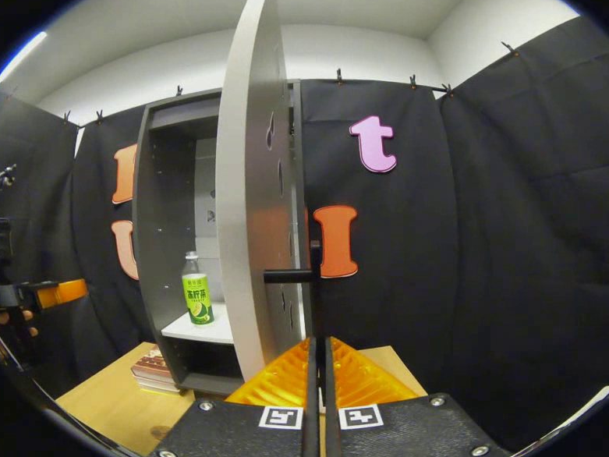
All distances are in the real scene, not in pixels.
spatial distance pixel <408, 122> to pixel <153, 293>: 126 centimetres
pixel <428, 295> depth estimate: 98 centimetres
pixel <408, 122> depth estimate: 102 centimetres
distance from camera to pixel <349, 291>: 99 centimetres
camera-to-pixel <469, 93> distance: 81 centimetres
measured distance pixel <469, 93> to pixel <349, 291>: 118 centimetres
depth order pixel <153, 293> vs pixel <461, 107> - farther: pixel <461, 107>
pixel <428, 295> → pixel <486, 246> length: 36 centimetres
